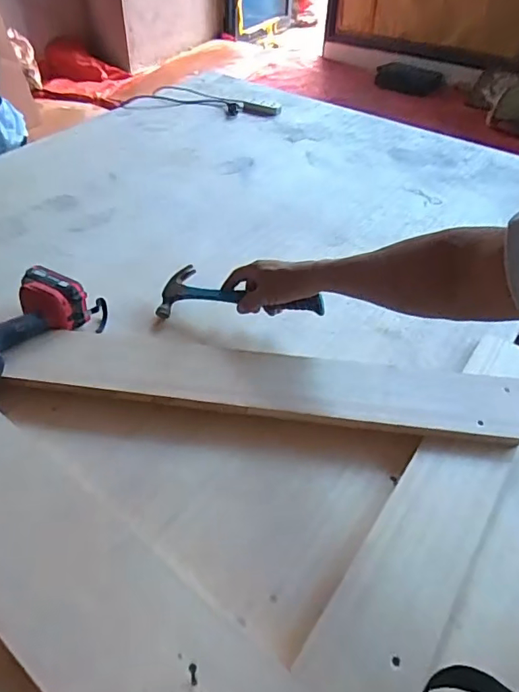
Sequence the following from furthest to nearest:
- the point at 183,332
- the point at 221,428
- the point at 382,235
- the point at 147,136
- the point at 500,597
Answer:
the point at 147,136, the point at 382,235, the point at 183,332, the point at 221,428, the point at 500,597

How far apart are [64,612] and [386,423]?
0.427 metres

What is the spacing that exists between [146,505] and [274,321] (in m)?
0.347

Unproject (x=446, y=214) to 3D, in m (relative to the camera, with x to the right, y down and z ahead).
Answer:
(0.392, -0.285, 1.059)

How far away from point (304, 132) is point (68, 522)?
1.125 metres

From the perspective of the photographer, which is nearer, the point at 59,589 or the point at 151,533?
the point at 59,589

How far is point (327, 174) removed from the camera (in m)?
1.189

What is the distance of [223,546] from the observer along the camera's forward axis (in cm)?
59.7

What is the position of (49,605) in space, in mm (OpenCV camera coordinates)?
(-217, 260, 530)

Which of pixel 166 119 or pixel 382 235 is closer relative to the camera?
pixel 382 235

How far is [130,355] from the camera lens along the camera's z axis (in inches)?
28.52

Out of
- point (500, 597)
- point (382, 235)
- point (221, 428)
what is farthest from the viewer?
point (382, 235)

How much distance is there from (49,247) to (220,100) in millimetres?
764

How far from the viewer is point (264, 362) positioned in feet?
2.385

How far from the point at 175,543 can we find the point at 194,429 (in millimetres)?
142

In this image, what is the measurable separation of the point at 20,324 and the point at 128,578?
1.246 ft

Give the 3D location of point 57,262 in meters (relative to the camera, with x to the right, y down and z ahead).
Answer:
(-0.373, -0.157, 0.889)

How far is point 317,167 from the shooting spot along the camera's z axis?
3.958ft

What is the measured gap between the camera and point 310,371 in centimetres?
72.0

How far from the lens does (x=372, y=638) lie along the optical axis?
53.5cm

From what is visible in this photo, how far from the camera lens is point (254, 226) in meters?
1.015

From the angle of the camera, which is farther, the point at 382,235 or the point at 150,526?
the point at 382,235

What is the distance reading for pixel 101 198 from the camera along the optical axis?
1058mm
